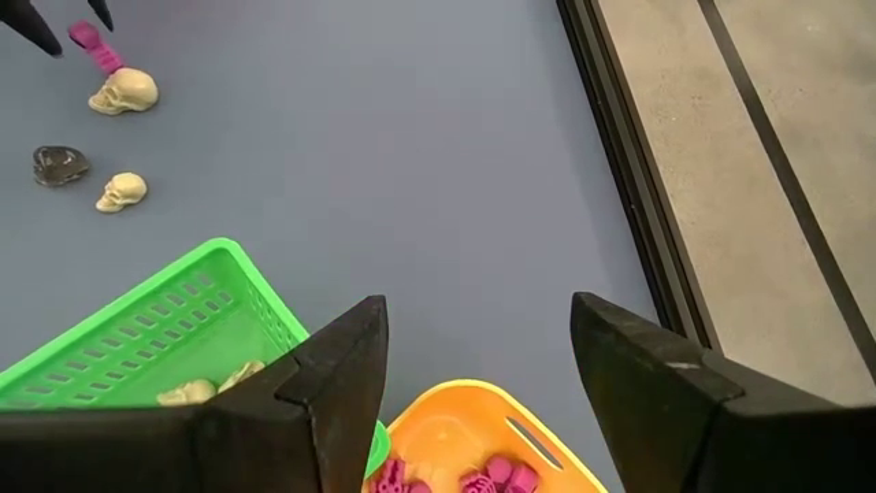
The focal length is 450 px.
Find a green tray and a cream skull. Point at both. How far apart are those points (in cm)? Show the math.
Green tray: at (201, 321), depth ≈ 21.2 cm
Cream skull: at (129, 91), depth ≈ 24.0 cm
Gap across the image ≈ 13.1 cm
Depth gap = 24.0 - 21.2 = 2.8 cm
Straight-line distance = √(gap across the image² + depth gap²) = √(13.1² + 2.8²) = 13.4 cm
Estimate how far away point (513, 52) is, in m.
0.314
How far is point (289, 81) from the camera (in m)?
0.276
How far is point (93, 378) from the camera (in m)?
0.186
